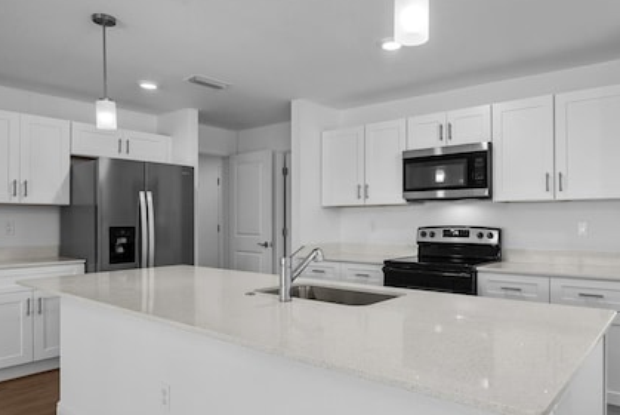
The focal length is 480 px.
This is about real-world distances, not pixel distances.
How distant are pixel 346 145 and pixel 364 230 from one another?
896 mm

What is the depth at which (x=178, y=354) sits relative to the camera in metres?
2.14

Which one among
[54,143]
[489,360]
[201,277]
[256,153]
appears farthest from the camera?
[256,153]

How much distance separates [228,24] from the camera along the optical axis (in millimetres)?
3019

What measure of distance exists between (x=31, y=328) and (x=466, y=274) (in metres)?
3.42

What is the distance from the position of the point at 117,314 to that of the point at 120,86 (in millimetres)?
2538

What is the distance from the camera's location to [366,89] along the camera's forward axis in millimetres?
4394

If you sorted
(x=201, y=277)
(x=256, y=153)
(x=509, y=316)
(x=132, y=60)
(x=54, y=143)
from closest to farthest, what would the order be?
(x=509, y=316), (x=201, y=277), (x=132, y=60), (x=54, y=143), (x=256, y=153)

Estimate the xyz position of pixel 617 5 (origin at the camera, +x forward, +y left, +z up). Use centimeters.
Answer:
(256, -171, 112)

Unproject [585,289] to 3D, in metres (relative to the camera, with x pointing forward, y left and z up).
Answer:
(2.86, -1.75, -0.52)

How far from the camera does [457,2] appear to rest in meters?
2.61

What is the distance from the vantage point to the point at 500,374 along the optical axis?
1.04 m

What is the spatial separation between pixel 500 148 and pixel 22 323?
13.1 feet

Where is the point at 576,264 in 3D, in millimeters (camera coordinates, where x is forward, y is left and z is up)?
(3439, -2031, -432)

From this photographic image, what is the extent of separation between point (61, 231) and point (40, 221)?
0.61 ft

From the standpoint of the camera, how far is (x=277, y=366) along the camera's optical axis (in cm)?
170

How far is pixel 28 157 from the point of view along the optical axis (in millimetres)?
4233

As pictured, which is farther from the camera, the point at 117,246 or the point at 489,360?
the point at 117,246

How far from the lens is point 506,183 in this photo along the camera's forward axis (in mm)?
3614

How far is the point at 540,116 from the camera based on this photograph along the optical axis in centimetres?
342

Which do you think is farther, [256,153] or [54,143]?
[256,153]

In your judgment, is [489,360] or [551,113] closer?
[489,360]

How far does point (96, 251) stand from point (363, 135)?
2.52 m
